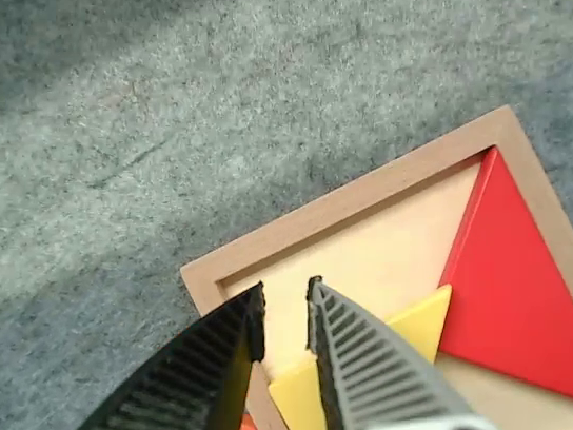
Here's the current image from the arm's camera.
The z-distance from the camera to the red triangle at pixel (512,292) is 5.8 inches.
In camera coordinates, point (561,349) has a depth of 5.8 inches.
The distance between the lens and the yellow triangle at pixel (418,325) is 5.5 inches.
Going straight from point (234,141) to the red triangle at pixel (512,292) covers 4.1 inches.
Looking through the camera, point (522,109) is about 6.2 inches away.
Point (411,251) sits 6.2 inches from the camera.
Between point (418,332) and point (234,141), the one that comes first in depth is point (418,332).
